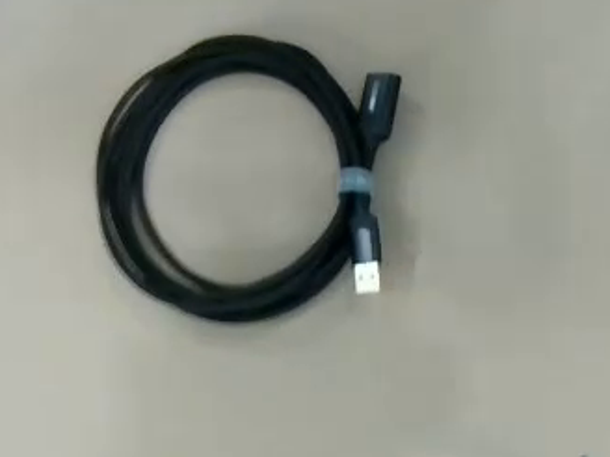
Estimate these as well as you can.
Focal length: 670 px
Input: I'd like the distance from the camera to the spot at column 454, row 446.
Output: 296 mm
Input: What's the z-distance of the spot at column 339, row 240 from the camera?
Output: 314 mm
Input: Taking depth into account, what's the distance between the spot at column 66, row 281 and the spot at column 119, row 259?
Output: 48 mm
